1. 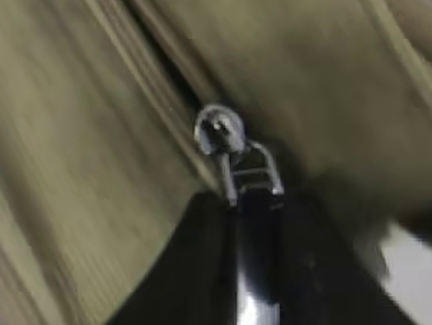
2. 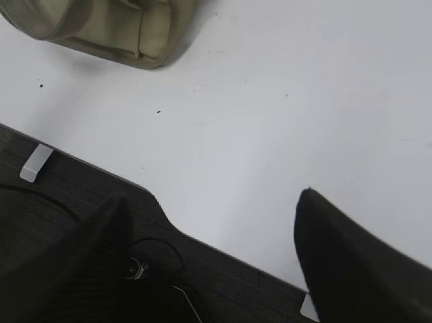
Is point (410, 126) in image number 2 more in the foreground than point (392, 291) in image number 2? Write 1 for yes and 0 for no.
0
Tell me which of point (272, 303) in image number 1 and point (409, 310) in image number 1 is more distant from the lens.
point (409, 310) in image number 1
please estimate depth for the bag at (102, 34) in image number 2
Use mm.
362
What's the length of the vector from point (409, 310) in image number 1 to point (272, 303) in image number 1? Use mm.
223
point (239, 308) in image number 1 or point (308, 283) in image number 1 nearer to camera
point (308, 283) in image number 1
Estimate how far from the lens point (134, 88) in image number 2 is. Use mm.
381
